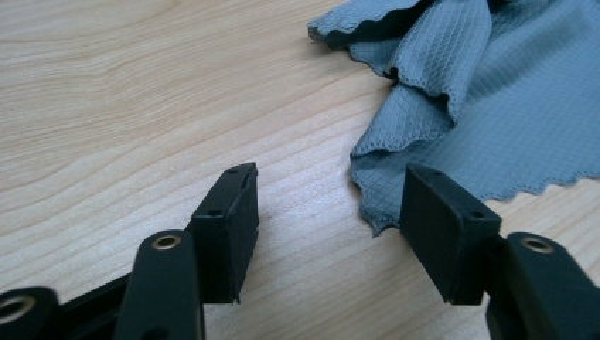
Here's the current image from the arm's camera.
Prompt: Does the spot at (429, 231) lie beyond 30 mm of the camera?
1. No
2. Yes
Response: 2. Yes

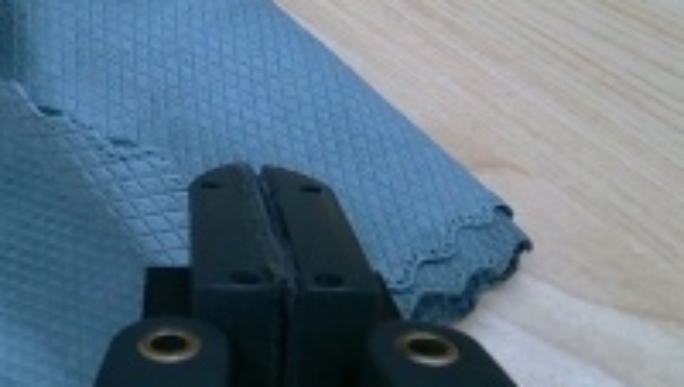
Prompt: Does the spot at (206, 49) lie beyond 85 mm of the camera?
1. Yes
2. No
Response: 1. Yes

